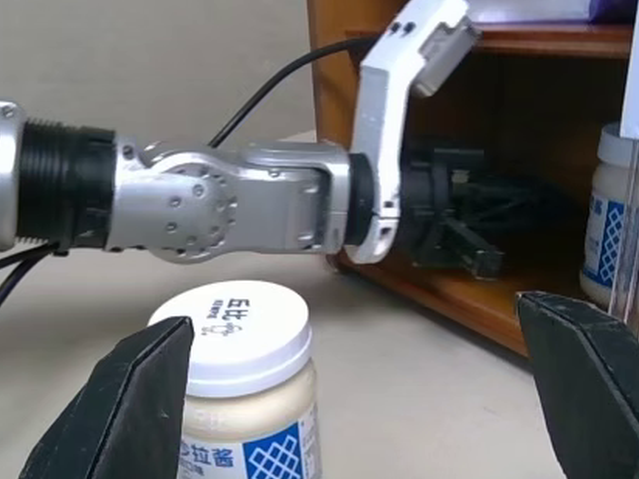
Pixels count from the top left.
Operator: What's the distance from my viewpoint to the spot at 396,323?
Robot: about 354 mm
Operator: Depth to the spot at 157,247, please.
Robot: about 268 mm
Operator: camera to the spot at 552,287 distance pls
Robot: about 345 mm
Operator: Is the spot at 556,369 less than 200 mm away from where the picture was taken?
Robot: yep
Operator: Quick one: depth of the spot at 362,310?
Robot: about 369 mm
Operator: From the camera's viewpoint, is the spot at 366,239 closer in than the spot at 145,467?
Robot: nope
